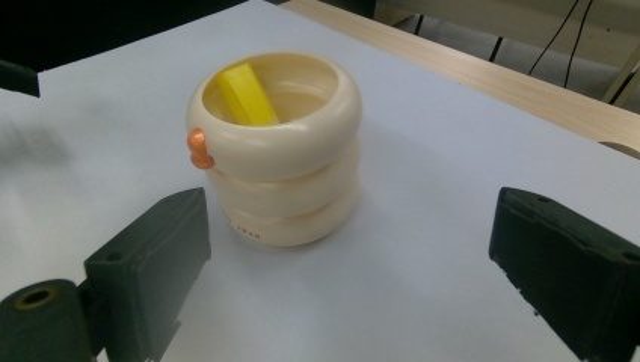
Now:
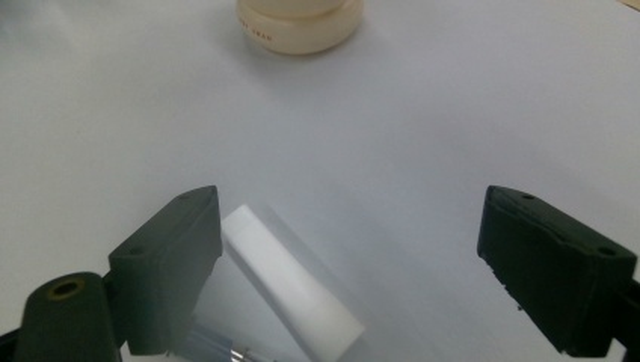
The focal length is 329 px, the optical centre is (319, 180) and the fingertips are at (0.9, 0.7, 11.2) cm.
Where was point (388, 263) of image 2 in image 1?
out of view
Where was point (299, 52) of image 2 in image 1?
[295, 244]
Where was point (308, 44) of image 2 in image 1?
[305, 237]
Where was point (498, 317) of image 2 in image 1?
out of view
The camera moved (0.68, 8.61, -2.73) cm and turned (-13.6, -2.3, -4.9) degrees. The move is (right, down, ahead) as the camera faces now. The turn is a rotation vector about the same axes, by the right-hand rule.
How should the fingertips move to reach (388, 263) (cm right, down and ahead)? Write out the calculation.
Match in image 1: out of view, so can't triangulate
Depth by eye ≈ 17.7 cm
Right of the camera = (x - centre x) · depth / focal length = (388 - 319) · 17.7 / 329 = 3.7 cm
Down from the camera = (y - centre y) · depth / focal length = (263 - 180) · 17.7 / 329 = 4.5 cm
From the fingertips = (right, down, depth) - fingertips = (3.7, 4.5, 17.7) - (0.9, 0.7, 11.2) = (2.8, 3.8, 6.5) cm
Is that point where the fingertips would close? no
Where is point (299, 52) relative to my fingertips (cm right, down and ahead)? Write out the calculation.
Match in image 1: (295, 244)
Lens distortion: small
With the camera's turn undone = (295, 244) rotated by (13.6, 2.3, 4.9) degrees = (307, 163)
Shift in y = 163 - 52 = 111 px
Pixels from centre = 163 - 180 = -17 px
Depth = (focal length · move down - pixels from centre · move ahead) / shift = (329 · 8.61 - (-17) · (-2.73)) / 111 = (2832.69 - 46.41) / 111 = 2786.28 / 111 = 25.1 cm
Right of the camera = (x - centre x) · depth / focal length = (299 - 319) · 25.1 / 329 = -1.5 cm
Down from the camera = (y - centre y) · depth / focal length = (52 - 180) · 25.1 / 329 = -9.8 cm
From the fingertips = (right, down, depth) - fingertips = (-1.5, -9.8, 25.1) - (0.9, 0.7, 11.2) = (-2.4, -10.5, 13.9) cm
Is that point where the fingertips would close? no
